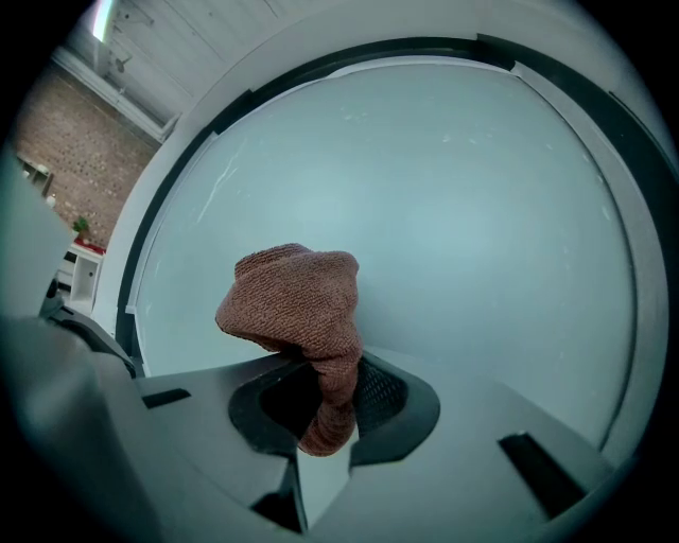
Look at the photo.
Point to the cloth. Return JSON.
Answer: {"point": [303, 308]}
